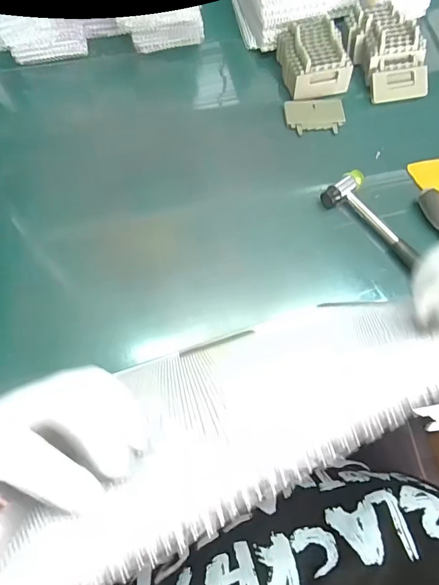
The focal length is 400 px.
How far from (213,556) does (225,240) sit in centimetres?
60.2

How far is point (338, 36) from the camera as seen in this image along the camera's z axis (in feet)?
1.861

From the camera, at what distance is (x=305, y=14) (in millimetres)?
584

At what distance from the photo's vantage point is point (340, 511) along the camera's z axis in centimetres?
27.4

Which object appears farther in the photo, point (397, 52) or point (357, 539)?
point (397, 52)

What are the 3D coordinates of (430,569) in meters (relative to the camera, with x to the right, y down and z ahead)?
(0.122, 0.160, 0.231)

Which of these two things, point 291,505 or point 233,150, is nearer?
point 291,505

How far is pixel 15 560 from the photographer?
14.9 centimetres

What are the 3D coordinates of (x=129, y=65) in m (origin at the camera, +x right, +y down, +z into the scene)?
(-0.146, -0.367, 0.644)

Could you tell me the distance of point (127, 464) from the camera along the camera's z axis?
188mm

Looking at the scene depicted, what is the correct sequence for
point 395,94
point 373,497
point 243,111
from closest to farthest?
point 373,497, point 395,94, point 243,111

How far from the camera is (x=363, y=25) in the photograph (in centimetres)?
58.6

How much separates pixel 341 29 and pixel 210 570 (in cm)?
69.5

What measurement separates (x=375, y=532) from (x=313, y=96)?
55.6 centimetres

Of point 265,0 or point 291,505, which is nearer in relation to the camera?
point 291,505

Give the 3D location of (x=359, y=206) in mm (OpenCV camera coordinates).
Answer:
(186, -114, 531)

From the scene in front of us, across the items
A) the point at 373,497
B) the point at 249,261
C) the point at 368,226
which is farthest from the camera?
the point at 249,261

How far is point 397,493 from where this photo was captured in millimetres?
272

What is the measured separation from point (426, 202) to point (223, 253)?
0.379 metres

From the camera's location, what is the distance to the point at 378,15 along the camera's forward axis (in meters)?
0.584

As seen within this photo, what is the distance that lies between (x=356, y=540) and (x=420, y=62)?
0.629m

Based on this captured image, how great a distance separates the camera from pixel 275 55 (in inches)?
24.03

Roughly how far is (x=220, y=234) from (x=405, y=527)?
0.611m
